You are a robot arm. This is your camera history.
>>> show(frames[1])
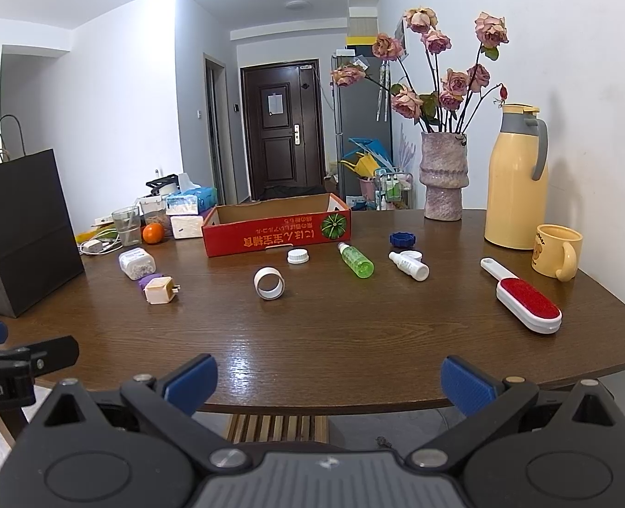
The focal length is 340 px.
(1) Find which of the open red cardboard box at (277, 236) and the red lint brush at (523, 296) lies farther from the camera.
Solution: open red cardboard box
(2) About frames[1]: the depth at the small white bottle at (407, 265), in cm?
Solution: 55.9
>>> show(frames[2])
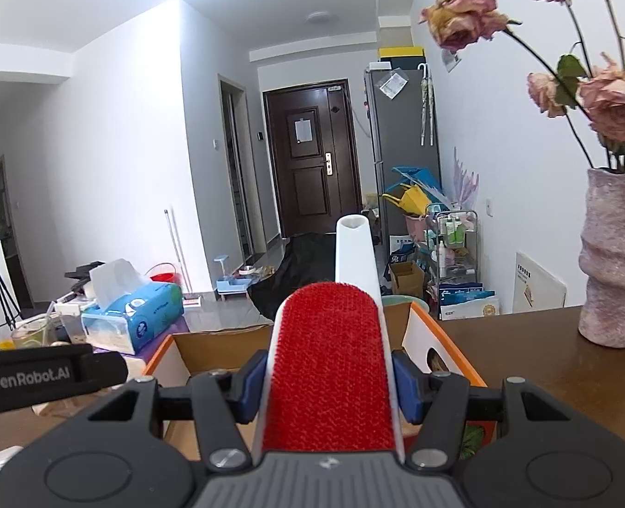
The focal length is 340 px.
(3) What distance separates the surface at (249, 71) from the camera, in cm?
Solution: 406.1
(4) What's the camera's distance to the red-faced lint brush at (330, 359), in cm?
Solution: 12.2
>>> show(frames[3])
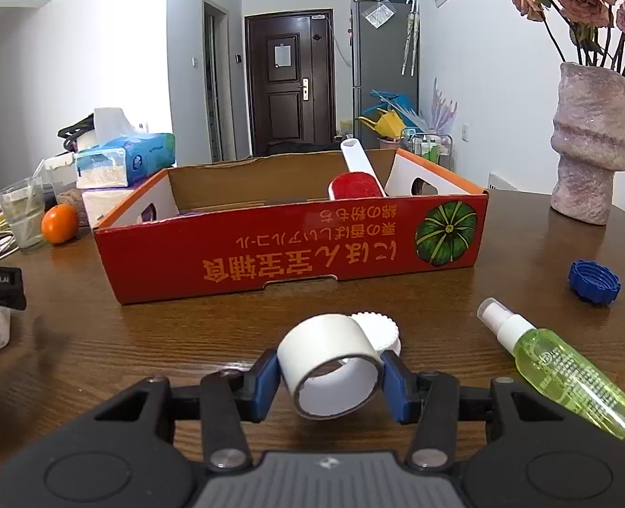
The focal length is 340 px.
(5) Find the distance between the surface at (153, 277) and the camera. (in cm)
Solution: 25.6
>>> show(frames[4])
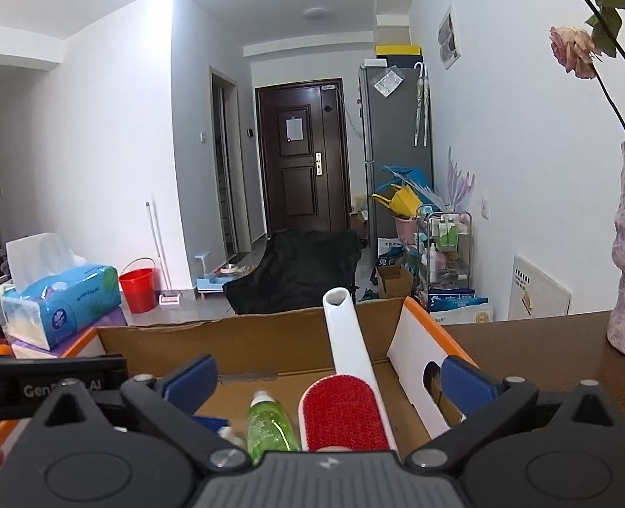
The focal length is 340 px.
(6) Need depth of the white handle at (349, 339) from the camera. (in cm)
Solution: 25.7
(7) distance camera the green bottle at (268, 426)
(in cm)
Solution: 19.5
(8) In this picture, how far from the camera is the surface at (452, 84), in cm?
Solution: 184.4
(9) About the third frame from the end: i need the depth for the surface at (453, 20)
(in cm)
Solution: 21.5
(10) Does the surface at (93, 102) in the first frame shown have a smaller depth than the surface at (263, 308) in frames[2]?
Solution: no
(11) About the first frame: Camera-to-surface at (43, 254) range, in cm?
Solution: 61.8
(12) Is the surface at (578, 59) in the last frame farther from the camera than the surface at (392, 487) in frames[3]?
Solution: yes
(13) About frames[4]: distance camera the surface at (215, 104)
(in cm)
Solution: 337.2
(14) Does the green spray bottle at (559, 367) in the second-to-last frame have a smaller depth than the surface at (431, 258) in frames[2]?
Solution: yes
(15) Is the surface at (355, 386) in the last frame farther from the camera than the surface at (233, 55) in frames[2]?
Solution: no
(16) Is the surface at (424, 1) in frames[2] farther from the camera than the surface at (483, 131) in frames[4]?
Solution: yes
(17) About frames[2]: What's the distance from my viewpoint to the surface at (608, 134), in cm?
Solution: 20.7
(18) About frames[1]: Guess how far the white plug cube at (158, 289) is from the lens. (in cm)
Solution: 53.6
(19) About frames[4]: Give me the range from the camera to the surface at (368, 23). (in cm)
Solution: 336.2
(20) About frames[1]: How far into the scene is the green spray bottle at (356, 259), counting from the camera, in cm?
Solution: 58.2
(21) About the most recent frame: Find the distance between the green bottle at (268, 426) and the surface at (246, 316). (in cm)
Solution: 13.0
